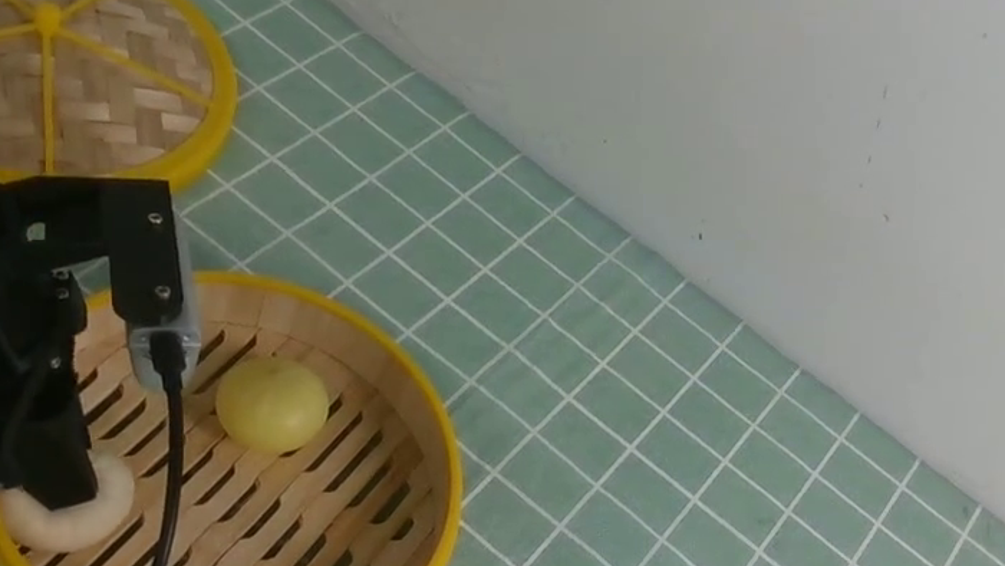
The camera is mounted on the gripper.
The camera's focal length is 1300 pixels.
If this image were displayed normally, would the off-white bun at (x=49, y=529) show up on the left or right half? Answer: Left.
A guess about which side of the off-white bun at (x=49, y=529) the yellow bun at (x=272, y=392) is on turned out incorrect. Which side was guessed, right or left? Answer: Left.
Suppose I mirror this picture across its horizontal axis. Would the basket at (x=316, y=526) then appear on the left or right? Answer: Left.
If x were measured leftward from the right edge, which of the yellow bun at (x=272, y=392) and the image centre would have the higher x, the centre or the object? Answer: The object.
